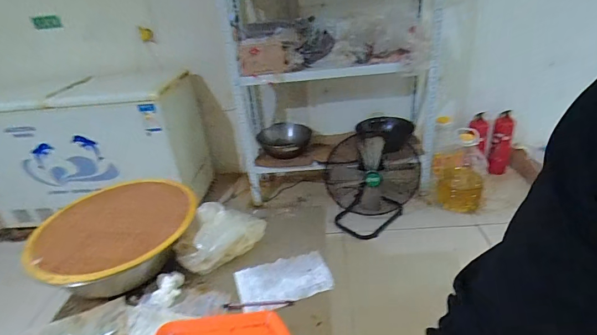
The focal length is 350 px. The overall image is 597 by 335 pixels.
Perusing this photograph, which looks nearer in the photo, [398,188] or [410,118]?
[398,188]

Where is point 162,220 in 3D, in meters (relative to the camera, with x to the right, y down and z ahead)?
(-0.328, 0.128, 0.847)

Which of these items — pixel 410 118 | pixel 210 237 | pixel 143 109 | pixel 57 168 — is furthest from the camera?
pixel 410 118

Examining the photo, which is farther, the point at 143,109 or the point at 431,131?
the point at 431,131

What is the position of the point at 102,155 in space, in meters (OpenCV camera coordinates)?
(-1.181, -0.072, 2.115)

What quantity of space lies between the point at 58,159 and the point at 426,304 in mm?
2229

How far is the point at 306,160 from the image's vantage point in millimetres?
2326

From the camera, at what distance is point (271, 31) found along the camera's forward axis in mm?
2019

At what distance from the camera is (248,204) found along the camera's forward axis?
8.822ft

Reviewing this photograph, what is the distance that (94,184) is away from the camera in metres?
2.211

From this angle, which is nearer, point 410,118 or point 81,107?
point 81,107

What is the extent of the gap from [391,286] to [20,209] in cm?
240.9

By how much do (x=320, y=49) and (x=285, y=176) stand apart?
3.337 feet

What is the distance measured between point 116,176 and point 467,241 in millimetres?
2127

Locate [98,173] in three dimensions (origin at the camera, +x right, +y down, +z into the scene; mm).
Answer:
(-1239, 40, 2176)

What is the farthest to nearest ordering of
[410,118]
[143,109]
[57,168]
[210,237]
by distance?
[410,118] → [57,168] → [143,109] → [210,237]

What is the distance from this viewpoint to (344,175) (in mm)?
2287

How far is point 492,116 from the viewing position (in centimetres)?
244.5

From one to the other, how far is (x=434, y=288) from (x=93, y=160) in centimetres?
206.9

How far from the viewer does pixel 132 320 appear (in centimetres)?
72.4

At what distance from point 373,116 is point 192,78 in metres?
1.282

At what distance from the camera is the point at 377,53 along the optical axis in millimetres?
2079

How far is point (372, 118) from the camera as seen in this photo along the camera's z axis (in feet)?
8.501
